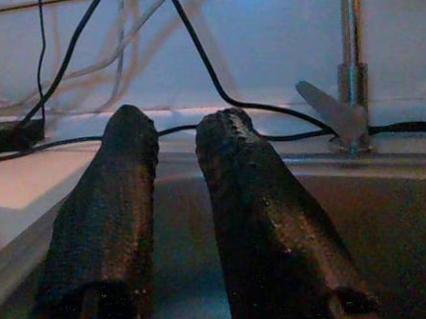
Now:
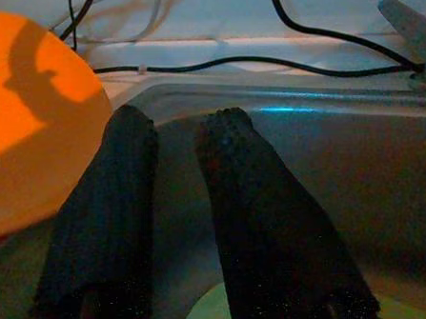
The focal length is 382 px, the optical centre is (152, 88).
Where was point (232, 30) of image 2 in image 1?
[183, 101]
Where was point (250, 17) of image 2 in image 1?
[198, 90]
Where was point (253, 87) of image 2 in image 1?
hidden
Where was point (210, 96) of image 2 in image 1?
[166, 163]
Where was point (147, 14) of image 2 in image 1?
[109, 88]
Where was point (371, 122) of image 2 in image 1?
[299, 181]
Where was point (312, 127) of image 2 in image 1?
hidden
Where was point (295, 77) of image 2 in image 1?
hidden
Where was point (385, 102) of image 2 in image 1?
[310, 163]
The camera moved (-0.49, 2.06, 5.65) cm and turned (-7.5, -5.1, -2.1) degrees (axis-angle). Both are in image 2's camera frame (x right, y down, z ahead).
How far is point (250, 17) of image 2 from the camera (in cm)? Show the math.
Same point in image 1: (198, 90)
Lens distortion: small
Corrected for the turn = (198, 90) rotated by (7.5, 5.1, 2.1) degrees = (234, 42)
Shift in y = 42 - 17 = 25 px
Pixels from centre = 42 - 88 = -46 px
Depth = (focal length * move down - pixels from centre * move ahead) / shift = (382 * 2.06 - (-46) * 5.65) / 25 = (786.92 - (-259.9)) / 25 = 1046.82 / 25 = 41.9 cm
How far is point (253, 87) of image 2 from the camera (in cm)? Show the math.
Same point in image 1: hidden, so can't triangulate
Estimated depth ≈ 37.6 cm
